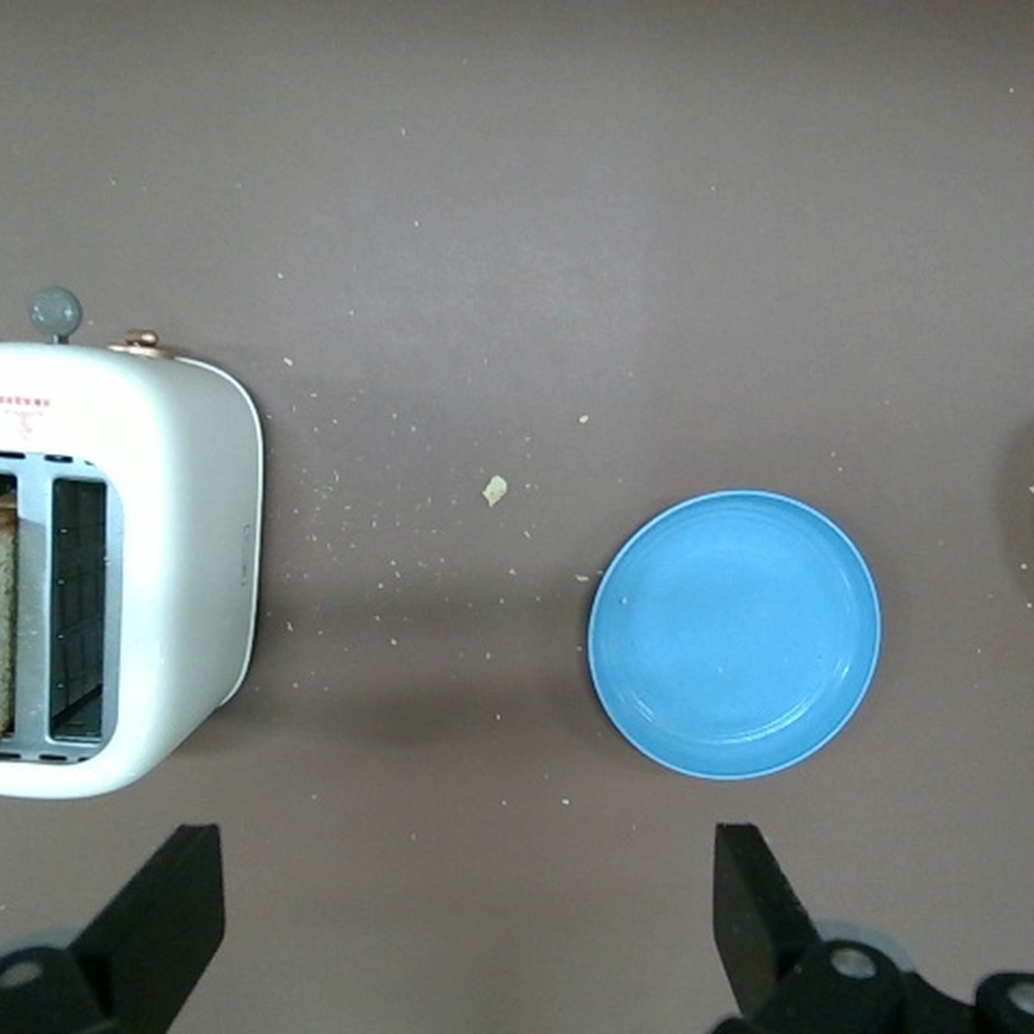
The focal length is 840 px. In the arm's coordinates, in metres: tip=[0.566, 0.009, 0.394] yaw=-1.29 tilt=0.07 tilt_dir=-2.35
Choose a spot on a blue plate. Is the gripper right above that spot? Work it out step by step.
Blue plate: at (735, 625)
Where the gripper would land: (487, 529)
Offset right in the image ~ 0.168 m
Offset up in the image ~ -0.070 m
Image right, in the arm's axes = (cos(yaw), sin(yaw)) = (cos(-1.29), sin(-1.29)) = (0.277, -0.961)
Image up, in the arm's axes = (-sin(yaw), cos(yaw)) = (0.961, 0.277)
Move = offset right * image right + offset up * image up = 0.168 * (0.277, -0.961) + (-0.070) * (0.961, 0.277) = (-0.021, -0.181) m
Target = tip + move = (0.566, 0.009) + (-0.021, -0.181) = (0.545, -0.172) m
Length of the move = sqrt((-0.021)**2 + (-0.181)**2) = 0.182 m
Lined up (within 0.02 m)? 0.182 >= 0.02, so no
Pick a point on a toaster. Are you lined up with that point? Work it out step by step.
Toaster: at (126, 446)
Where the gripper would land: (487, 529)
Offset right in the image ~ -0.165 m
Offset up in the image ~ 0.069 m
Image right, in the arm's axes = (cos(yaw), sin(yaw)) = (cos(-1.29), sin(-1.29)) = (0.277, -0.961)
Image up, in the arm's axes = (-sin(yaw), cos(yaw)) = (0.961, 0.277)
Move = offset right * image right + offset up * image up = -0.165 * (0.277, -0.961) + 0.069 * (0.961, 0.277) = (0.021, 0.178) m
Target = tip + move = (0.566, 0.009) + (0.021, 0.178) = (0.587, 0.187) m
Length of the move = sqrt(0.021**2 + 0.178**2) = 0.179 m
Lined up (within 0.02 m)? 0.179 >= 0.02, so no
